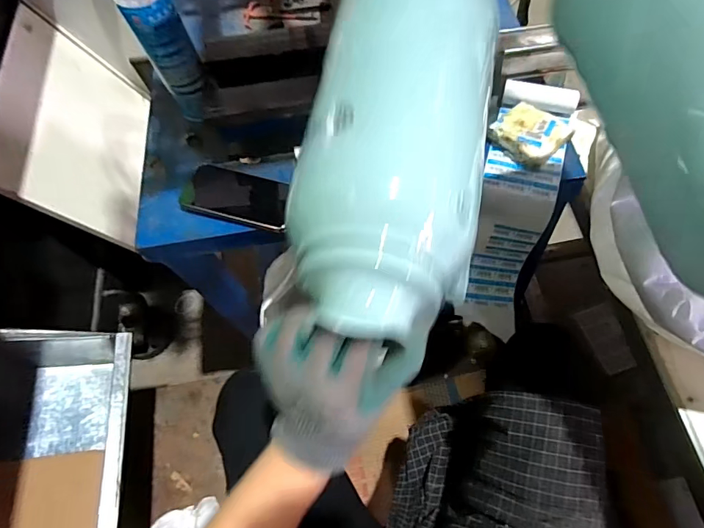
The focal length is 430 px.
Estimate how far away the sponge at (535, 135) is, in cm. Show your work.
Edges: (505, 113), (555, 153)
True size: about 9.7 cm
Apparent size = sqrt((555 - 505)^2 + (153 - 113)^2) = 64 px
Depth = focal length * true size / apparent size = 430 * 9.7 / 64 = 65.2 cm
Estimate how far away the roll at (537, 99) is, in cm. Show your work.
Edges: (503, 92), (578, 104)
True size: about 11.7 cm
Apparent size = sqrt((578 - 503)^2 + (104 - 92)^2) = 76 px
Depth = focal length * true size / apparent size = 430 * 11.7 / 76 = 66.2 cm
